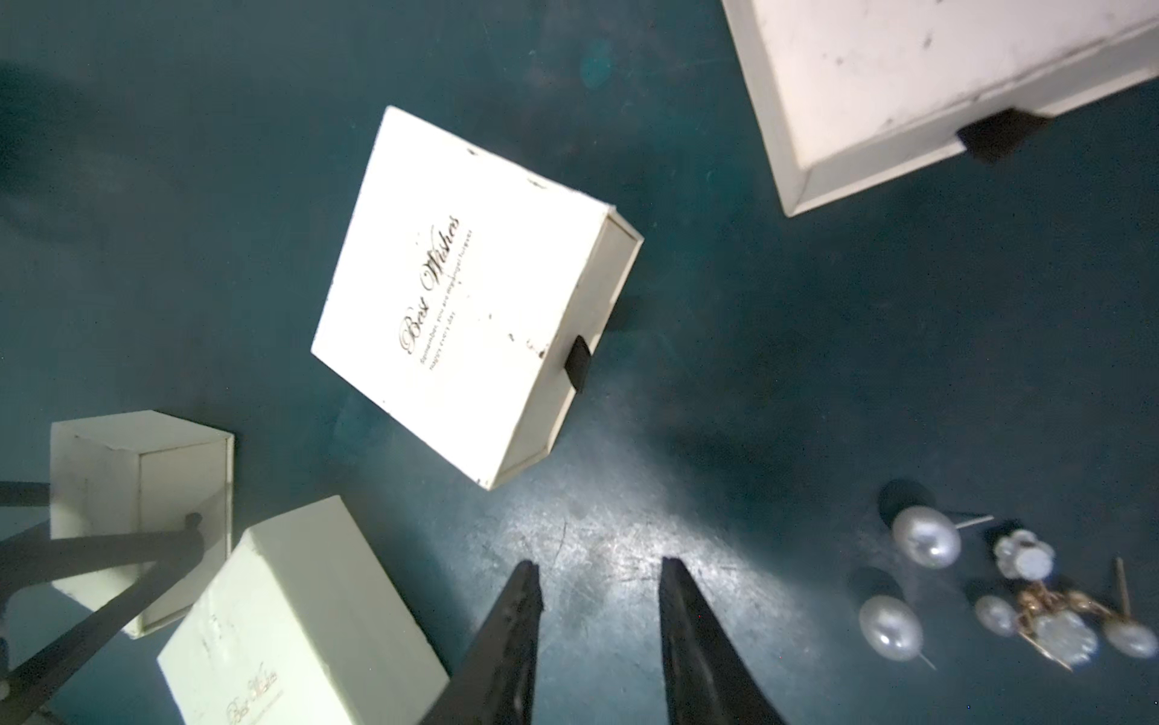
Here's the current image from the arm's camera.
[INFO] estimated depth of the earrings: 10 centimetres.
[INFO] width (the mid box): 8 centimetres.
